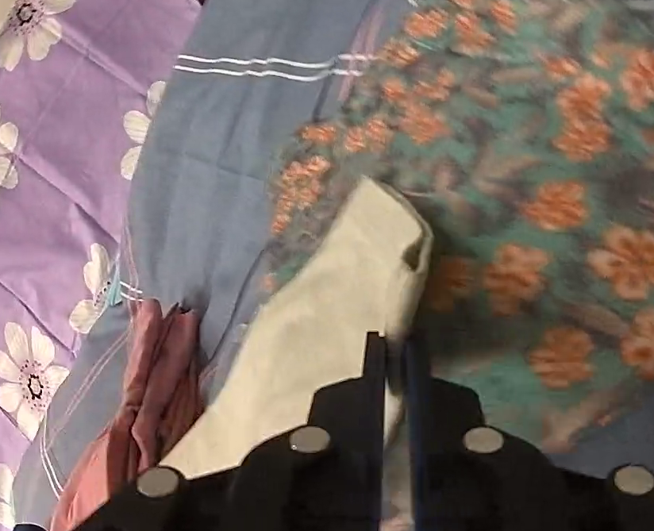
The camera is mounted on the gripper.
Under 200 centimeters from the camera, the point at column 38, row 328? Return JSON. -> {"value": true}
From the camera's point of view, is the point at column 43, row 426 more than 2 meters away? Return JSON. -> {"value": false}
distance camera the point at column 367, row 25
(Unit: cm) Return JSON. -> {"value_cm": 35.8}
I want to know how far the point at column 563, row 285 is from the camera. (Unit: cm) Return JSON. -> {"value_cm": 12.7}
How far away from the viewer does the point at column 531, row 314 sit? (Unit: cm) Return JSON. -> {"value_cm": 13.0}
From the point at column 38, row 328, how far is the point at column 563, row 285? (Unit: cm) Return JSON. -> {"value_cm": 101.0}
